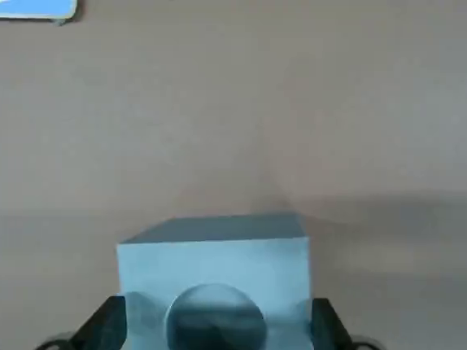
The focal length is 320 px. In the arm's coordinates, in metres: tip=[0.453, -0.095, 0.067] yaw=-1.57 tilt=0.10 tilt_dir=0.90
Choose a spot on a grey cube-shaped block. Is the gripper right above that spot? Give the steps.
Grey cube-shaped block: pixel (220, 325)
Where the gripper would land: (220, 301)
Gap right in the image ≈ -0.001 m
Gap up in the image ≈ -0.013 m
Image right, in the arm's axes = (cos(yaw), sin(yaw)) = (cos(-1.57), sin(-1.57)) = (0.001, -1.000)
Image up, in the arm's axes = (-sin(yaw), cos(yaw)) = (1.000, 0.001)
Move = gap right × image right + gap up × image up = -0.001 × (0.001, -1.000) + (-0.013) × (1.000, 0.001) = (-0.013, 0.001) m
Goal = tip + move = (0.453, -0.095) + (-0.013, 0.001) = (0.440, -0.094) m
Distance to move = √((-0.013)² + 0.001²) = 0.013 m
Lined up (within 0.02 m)? 0.013 < 0.02, so yes
